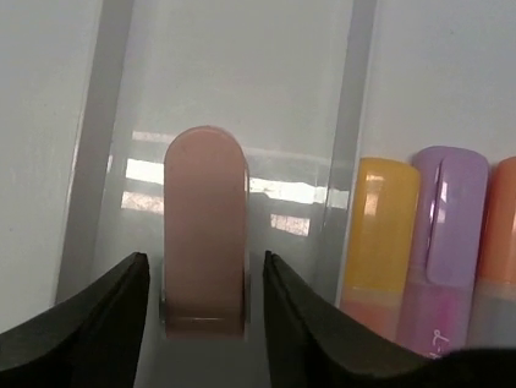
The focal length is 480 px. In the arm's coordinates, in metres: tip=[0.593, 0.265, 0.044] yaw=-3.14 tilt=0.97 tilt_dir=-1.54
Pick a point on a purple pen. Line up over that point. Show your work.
Purple pen: pixel (454, 174)
Going straight down, the gripper lands at: (205, 266)
Offset right in the picture ~ 0.078 m
Offset up in the picture ~ 0.030 m
Picture right, in the arm's axes = (cos(yaw), sin(yaw)) = (cos(-3.14), sin(-3.14)) = (-1.000, -0.002)
Picture up, in the arm's axes = (-sin(yaw), cos(yaw)) = (0.002, -1.000)
Move = offset right * picture right + offset up * picture up = 0.078 * (-1.000, -0.002) + 0.030 * (0.002, -1.000) = (-0.078, -0.030) m
Goal = tip + move = (0.593, 0.265) + (-0.078, -0.030) = (0.515, 0.235) m
Distance to move = sqrt((-0.078)**2 + (-0.030)**2) = 0.084 m
Lined up already (within 0.02 m)? 0.084 >= 0.02, so no
